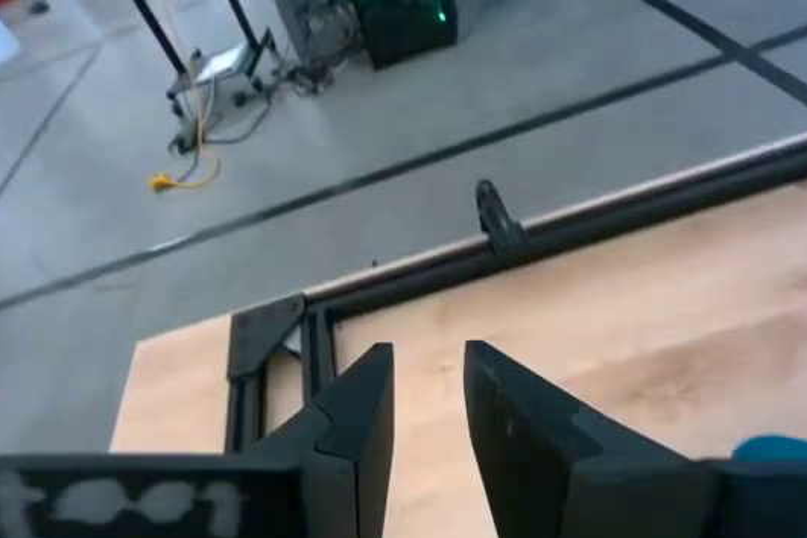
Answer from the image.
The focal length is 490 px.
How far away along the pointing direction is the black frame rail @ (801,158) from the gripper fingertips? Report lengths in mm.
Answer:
251 mm
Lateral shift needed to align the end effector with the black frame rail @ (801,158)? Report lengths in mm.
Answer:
277 mm to the right
